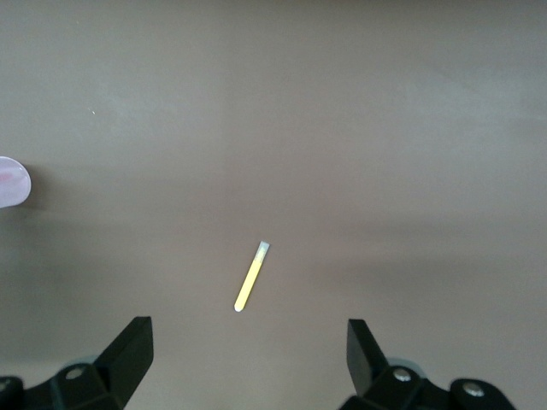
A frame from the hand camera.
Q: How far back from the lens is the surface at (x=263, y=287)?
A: I'd estimate 58.0 cm.
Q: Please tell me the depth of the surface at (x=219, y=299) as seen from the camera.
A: Around 58.3 cm.
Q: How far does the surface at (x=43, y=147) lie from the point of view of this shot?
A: I'd say 53.9 cm.
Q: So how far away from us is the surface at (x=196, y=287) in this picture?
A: I'd say 57.9 cm.
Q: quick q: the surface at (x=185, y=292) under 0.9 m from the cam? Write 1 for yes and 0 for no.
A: 1
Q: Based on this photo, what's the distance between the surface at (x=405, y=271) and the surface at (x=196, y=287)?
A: Looks like 36.8 cm.
